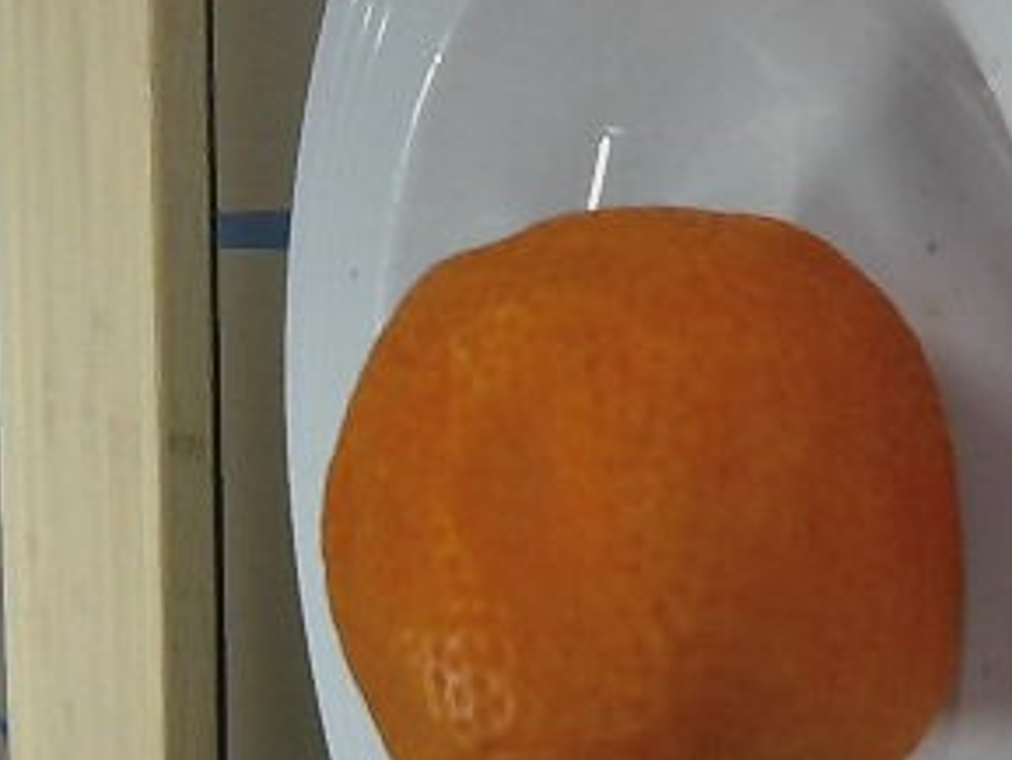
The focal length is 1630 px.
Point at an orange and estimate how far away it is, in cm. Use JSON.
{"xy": [646, 530], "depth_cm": 15.5}
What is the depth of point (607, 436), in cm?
15.8
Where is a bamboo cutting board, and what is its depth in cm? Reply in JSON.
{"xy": [92, 22], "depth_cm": 49.3}
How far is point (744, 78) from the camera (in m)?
0.218
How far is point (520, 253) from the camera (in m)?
0.175
